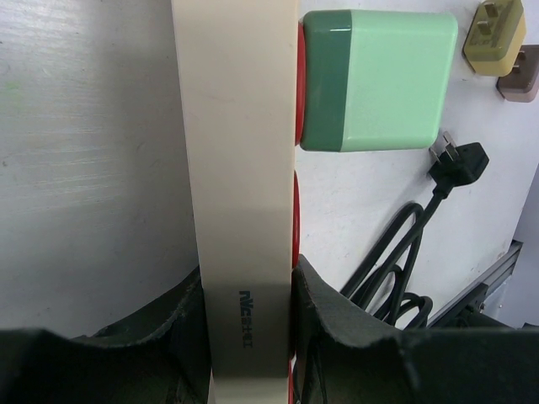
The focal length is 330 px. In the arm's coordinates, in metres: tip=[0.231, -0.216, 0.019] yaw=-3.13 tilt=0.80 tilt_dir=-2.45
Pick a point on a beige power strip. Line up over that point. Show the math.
Beige power strip: pixel (237, 45)
Spot straight below the gripper: (239, 246)
Error right in the picture ≈ -0.030 m
Error up in the picture ≈ 0.083 m
Picture right, in the arm's axes = (cos(yaw), sin(yaw)) = (cos(-3.13), sin(-3.13)) = (-1.000, -0.012)
Picture up, in the arm's axes = (-sin(yaw), cos(yaw)) = (0.012, -1.000)
Move = error right * picture right + error up * picture up = -0.030 * (-1.000, -0.012) + 0.083 * (0.012, -1.000) = (0.031, -0.083) m
Target = tip + move = (0.231, -0.216) + (0.031, -0.083) = (0.262, -0.299) m
Distance to move = sqrt(0.031^2 + (-0.083)^2) = 0.089 m
Already lined up (within 0.02 m)? 0.089 >= 0.02, so no
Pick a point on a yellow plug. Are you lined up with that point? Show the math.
Yellow plug: pixel (497, 34)
Spot straight below the gripper: (239, 246)
Error right in the picture ≈ 0.211 m
Error up in the picture ≈ 0.107 m
Picture right, in the arm's axes = (cos(yaw), sin(yaw)) = (cos(-3.13), sin(-3.13)) = (-1.000, -0.012)
Picture up, in the arm's axes = (-sin(yaw), cos(yaw)) = (0.012, -1.000)
Move = error right * picture right + error up * picture up = 0.211 * (-1.000, -0.012) + 0.107 * (0.012, -1.000) = (-0.210, -0.110) m
Target = tip + move = (0.231, -0.216) + (-0.210, -0.110) = (0.021, -0.326) m
Distance to move = sqrt((-0.210)^2 + (-0.110)^2) = 0.237 m
Lined up (within 0.02 m)? 0.237 >= 0.02, so no
